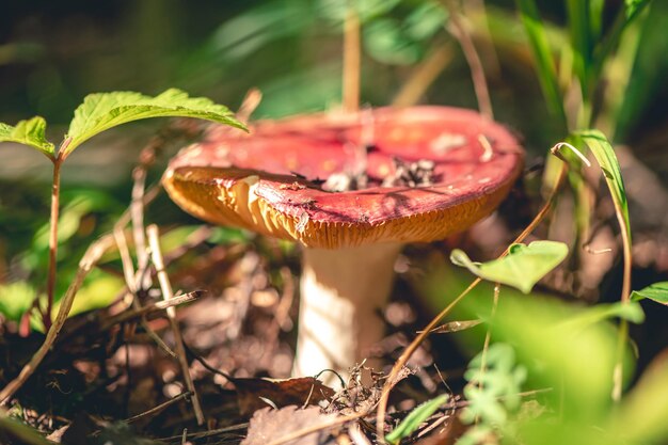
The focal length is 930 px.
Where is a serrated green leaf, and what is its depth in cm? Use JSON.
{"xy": [137, 110], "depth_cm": 20.1}
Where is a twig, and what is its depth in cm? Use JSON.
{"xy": [448, 308], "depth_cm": 19.9}
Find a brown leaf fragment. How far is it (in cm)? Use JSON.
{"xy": [280, 393], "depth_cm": 22.1}
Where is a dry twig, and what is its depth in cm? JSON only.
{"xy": [172, 316], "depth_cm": 23.2}
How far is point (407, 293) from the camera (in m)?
0.282
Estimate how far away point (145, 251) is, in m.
0.251
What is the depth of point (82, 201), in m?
0.293
